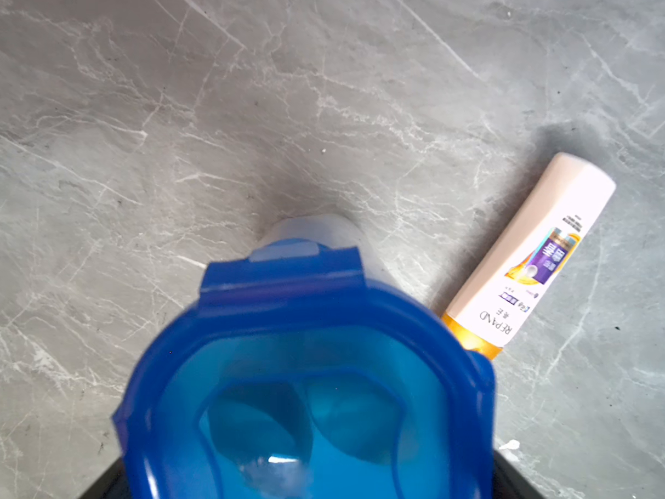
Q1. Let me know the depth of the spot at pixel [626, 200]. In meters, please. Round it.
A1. ~0.23 m

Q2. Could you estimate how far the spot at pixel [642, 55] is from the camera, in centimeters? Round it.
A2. ~21 cm

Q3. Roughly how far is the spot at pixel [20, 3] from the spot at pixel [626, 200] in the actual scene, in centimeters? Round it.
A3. ~35 cm

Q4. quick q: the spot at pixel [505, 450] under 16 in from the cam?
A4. yes

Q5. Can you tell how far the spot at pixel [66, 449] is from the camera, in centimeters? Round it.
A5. ~24 cm

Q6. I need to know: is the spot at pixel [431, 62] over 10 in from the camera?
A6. no

